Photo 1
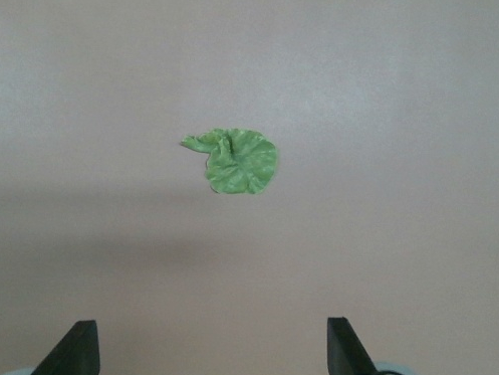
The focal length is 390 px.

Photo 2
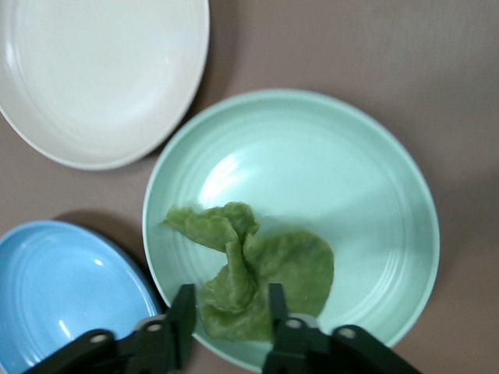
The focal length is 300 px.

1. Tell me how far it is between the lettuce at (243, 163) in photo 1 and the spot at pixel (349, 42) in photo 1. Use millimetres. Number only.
247
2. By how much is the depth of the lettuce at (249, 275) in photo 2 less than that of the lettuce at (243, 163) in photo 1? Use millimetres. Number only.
412
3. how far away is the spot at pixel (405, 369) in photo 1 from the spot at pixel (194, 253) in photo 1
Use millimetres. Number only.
410
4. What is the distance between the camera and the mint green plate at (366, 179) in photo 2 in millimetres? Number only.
195
